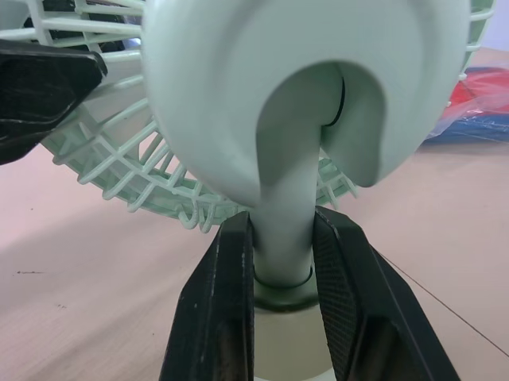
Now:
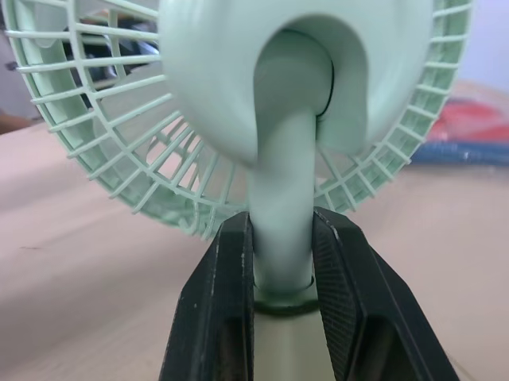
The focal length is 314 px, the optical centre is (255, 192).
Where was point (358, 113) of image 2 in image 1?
moved
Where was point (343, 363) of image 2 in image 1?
on the gripper
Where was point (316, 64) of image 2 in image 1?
moved
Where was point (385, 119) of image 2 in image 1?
moved
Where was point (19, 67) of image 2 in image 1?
out of view
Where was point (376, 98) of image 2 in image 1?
moved
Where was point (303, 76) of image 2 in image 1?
moved
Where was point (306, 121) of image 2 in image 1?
moved
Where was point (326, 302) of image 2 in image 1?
on the gripper
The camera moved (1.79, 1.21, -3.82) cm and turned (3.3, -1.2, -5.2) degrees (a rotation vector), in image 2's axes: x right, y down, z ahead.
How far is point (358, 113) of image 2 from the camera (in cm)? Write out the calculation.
Same point in image 1: it moved, so can't triangulate
Estimated depth ≈ 6.4 cm
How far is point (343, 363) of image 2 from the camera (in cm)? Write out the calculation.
Same point in image 1: it moves with the camera, so can't triangulate
Estimated depth ≈ 6.5 cm
